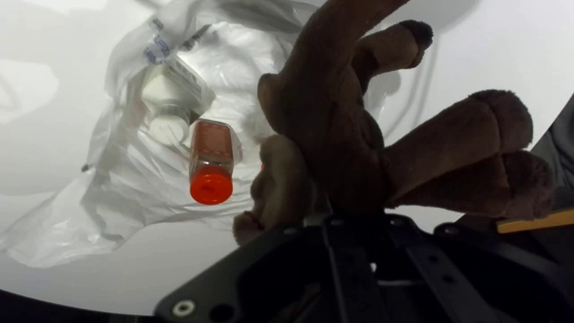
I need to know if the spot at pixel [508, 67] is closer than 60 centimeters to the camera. Yes.
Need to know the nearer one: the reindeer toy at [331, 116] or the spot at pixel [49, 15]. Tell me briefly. It's the reindeer toy at [331, 116].
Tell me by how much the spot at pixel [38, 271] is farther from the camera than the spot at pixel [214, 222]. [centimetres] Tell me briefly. Close to 10.1 centimeters.
